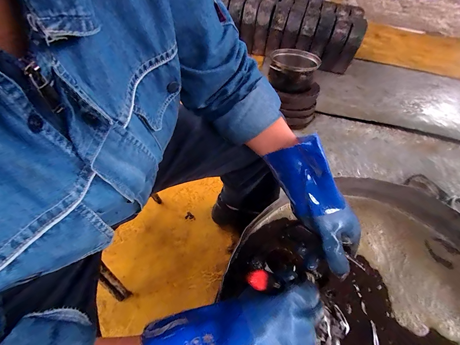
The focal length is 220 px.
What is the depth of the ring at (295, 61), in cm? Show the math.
Endpoints: (270, 55), (320, 64)
Real span ≈ 23.0 cm
Span in pixels = √((320 - 270)² + (64 - 55)²) = 51 px
Distance = focal length × real span / span in pixels = 220 × 23.0 / 51 = 99.2 cm
